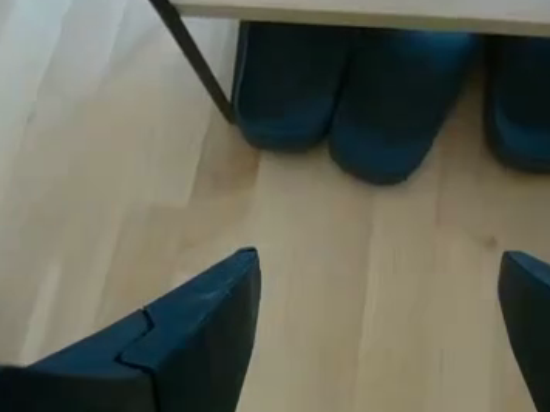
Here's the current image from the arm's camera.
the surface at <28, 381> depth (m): 0.042
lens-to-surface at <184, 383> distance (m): 0.070
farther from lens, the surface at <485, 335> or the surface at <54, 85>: surface at <54, 85>
